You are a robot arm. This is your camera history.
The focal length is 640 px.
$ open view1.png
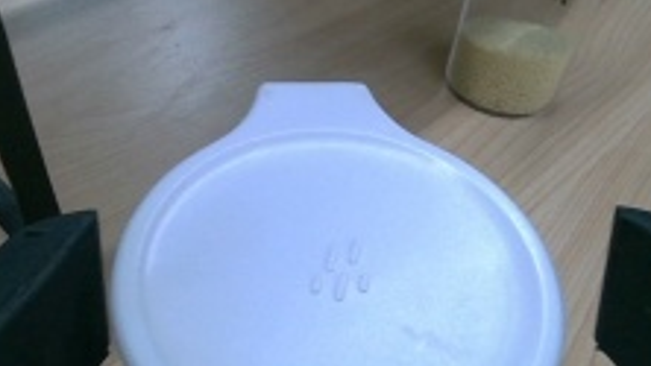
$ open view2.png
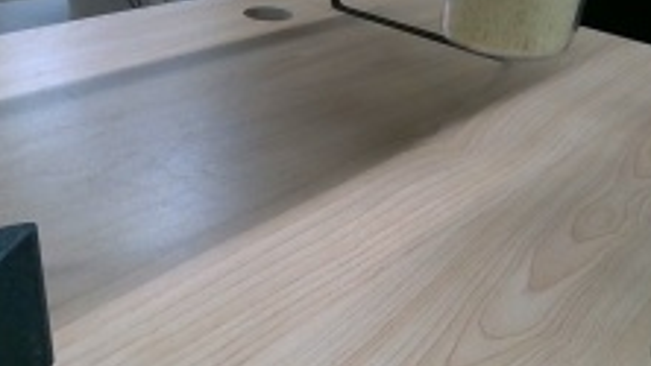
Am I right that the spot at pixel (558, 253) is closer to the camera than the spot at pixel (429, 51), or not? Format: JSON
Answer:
{"value": true}
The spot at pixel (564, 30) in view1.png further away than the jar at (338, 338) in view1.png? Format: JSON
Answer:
{"value": true}
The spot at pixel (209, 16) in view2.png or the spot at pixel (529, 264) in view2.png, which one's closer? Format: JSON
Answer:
{"value": "spot at pixel (529, 264) in view2.png"}
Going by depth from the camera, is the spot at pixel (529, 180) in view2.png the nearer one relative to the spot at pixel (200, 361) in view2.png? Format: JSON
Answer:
{"value": false}
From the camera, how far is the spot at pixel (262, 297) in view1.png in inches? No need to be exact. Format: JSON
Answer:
{"value_in": 4}
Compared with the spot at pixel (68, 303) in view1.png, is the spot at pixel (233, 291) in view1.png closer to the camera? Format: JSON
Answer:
{"value": false}
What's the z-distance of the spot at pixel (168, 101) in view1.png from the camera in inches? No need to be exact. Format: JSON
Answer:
{"value_in": 16}
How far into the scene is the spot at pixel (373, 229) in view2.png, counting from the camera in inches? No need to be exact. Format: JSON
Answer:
{"value_in": 15}
